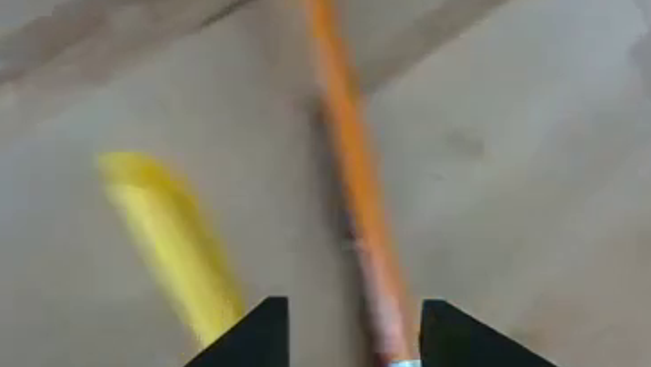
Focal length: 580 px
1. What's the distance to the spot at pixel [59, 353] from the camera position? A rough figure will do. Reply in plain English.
Around 6 inches.
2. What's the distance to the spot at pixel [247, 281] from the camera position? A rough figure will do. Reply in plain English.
Around 7 inches.
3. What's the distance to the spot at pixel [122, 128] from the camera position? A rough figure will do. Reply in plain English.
Around 6 inches.
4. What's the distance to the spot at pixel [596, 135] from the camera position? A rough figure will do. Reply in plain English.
Around 9 inches.
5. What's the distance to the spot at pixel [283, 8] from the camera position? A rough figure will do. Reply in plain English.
Around 7 inches.
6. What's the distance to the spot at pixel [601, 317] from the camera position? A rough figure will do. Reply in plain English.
Around 9 inches.
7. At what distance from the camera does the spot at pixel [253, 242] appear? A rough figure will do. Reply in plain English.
About 7 inches.
